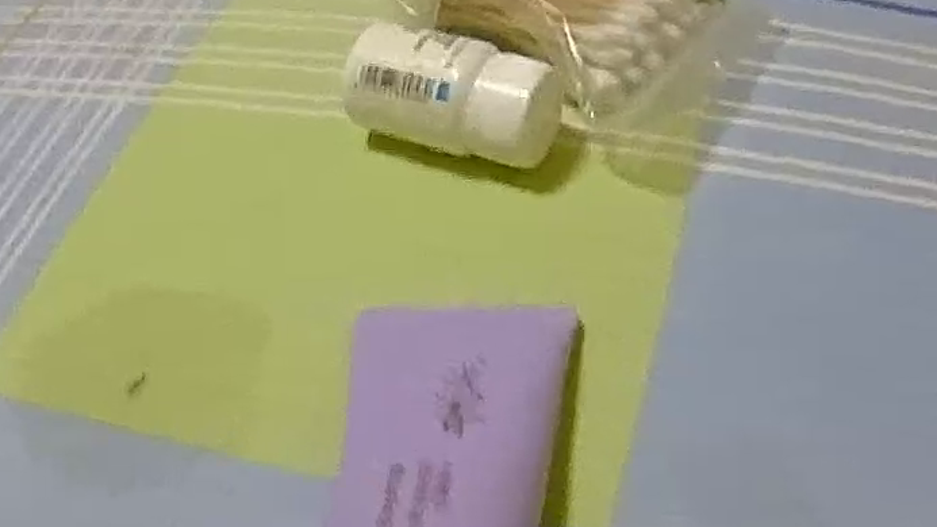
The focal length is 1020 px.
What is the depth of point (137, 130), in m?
0.267
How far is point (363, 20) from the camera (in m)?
0.279
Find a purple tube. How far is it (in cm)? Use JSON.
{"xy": [437, 493], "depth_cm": 14.8}
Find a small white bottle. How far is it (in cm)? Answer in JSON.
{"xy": [467, 97], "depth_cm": 22.3}
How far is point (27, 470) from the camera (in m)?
0.206
